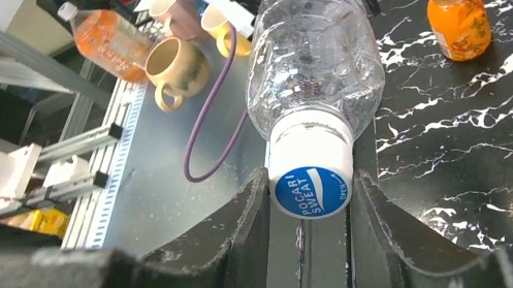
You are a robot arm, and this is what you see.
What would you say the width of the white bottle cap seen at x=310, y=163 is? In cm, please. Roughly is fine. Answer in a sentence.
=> The white bottle cap seen at x=310, y=163 is approximately 3cm in width.
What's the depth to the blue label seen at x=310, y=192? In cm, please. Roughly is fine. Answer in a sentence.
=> In this image, the depth of the blue label seen at x=310, y=192 is roughly 14cm.
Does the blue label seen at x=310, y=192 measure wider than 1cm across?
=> yes
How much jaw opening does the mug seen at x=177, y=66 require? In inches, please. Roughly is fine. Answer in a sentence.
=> Edge to edge, the mug seen at x=177, y=66 spans 4in.
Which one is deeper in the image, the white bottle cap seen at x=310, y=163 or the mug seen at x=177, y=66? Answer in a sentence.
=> Of the mug seen at x=177, y=66 and the white bottle cap seen at x=310, y=163, the more distant from the viewpoint is the mug.
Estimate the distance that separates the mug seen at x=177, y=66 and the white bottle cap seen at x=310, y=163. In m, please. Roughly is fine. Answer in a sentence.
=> The distance from the mug seen at x=177, y=66 to the white bottle cap seen at x=310, y=163 is 0.61m.
